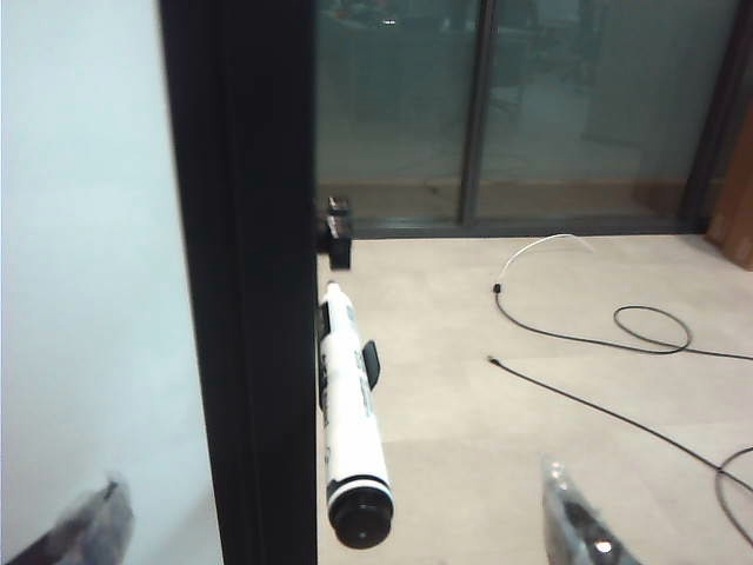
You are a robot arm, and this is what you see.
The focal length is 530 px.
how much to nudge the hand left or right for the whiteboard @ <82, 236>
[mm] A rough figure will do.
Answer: left: 73 mm
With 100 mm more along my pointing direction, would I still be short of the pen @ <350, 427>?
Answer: no
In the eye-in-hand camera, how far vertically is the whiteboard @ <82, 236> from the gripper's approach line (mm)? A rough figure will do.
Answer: up: 16 mm
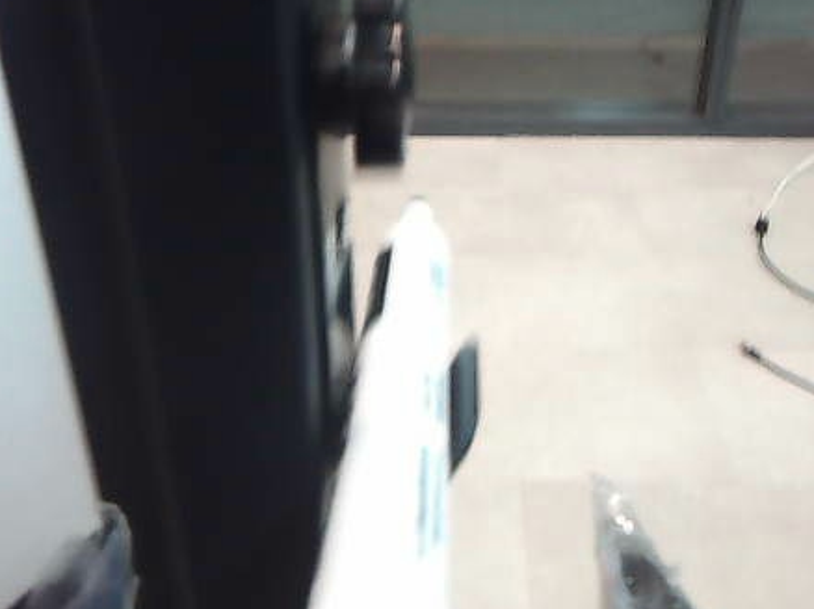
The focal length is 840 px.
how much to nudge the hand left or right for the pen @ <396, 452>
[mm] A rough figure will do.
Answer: right: 3 mm
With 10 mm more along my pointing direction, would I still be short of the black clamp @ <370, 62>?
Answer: yes
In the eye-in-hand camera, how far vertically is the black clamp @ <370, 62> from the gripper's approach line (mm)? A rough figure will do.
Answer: up: 47 mm
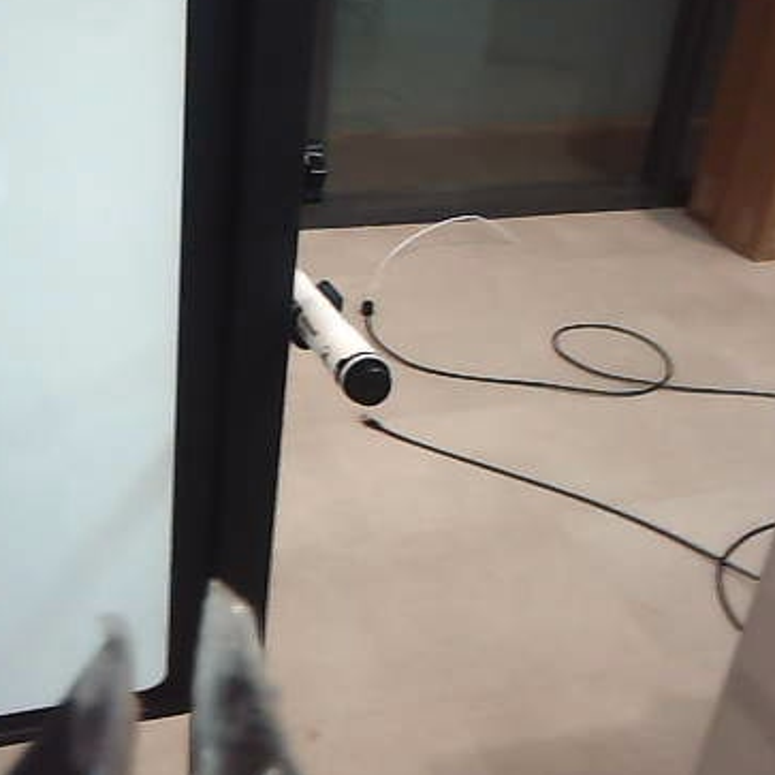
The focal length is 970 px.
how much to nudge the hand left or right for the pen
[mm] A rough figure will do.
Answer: right: 28 mm
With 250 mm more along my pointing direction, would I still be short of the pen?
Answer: no
